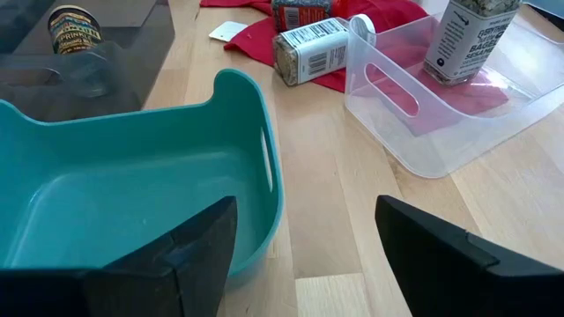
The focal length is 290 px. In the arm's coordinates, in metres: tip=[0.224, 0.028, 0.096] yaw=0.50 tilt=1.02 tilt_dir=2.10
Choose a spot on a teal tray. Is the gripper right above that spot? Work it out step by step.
Teal tray: at (132, 202)
Going straight down, the gripper lands at: (304, 282)
Offset right in the picture: about -0.136 m
Offset up in the picture: about 0.060 m
Picture right, in the arm's axes = (cos(yaw), sin(yaw)) = (cos(0.50), sin(0.50)) = (0.878, 0.479)
Picture up, in the arm's axes = (-sin(yaw), cos(yaw)) = (-0.479, 0.878)
Move = offset right * picture right + offset up * picture up = -0.136 * (0.878, 0.479) + 0.060 * (-0.479, 0.878) = (-0.148, -0.012) m
New position = tip + move = (0.224, 0.028) + (-0.148, -0.012) = (0.076, 0.016) m
Length of the move = sqrt((-0.148)^2 + (-0.012)^2) = 0.148 m
Lined up (within 0.02 m)? 0.148 >= 0.02, so no
